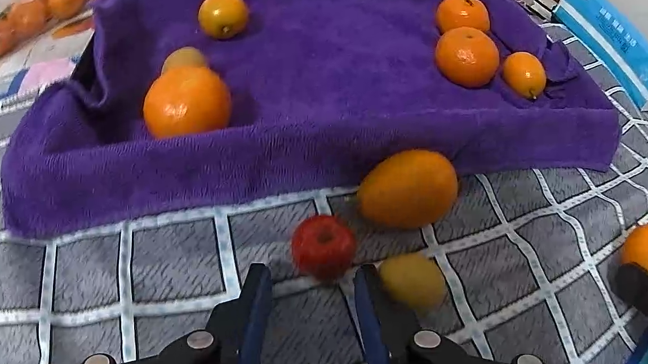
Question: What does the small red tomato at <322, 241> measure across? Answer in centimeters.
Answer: 2.2

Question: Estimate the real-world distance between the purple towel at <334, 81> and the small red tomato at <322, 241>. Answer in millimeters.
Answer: 109

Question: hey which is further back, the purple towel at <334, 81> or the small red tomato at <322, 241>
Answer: purple towel

